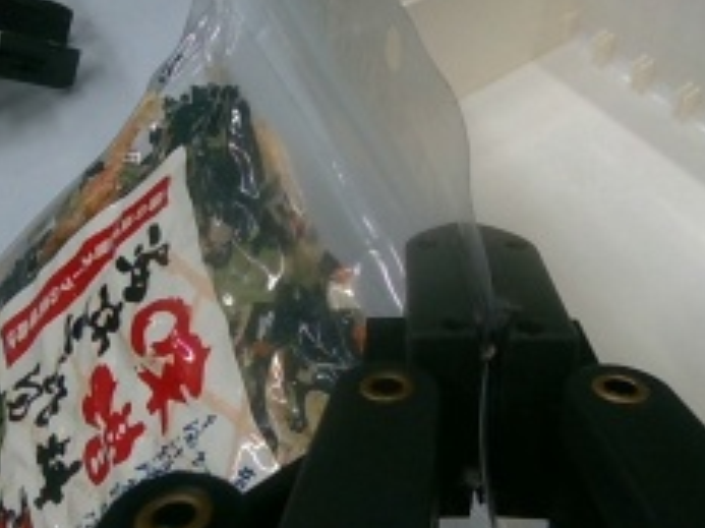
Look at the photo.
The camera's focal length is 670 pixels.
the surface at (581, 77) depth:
0.304 m.
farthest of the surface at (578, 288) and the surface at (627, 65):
The surface at (627, 65).
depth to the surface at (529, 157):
0.284 m.
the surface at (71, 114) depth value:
0.373 m.
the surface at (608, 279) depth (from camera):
0.242 m.
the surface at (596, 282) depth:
0.242 m.
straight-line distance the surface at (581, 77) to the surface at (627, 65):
0.021 m.
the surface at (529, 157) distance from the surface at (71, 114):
0.250 m.
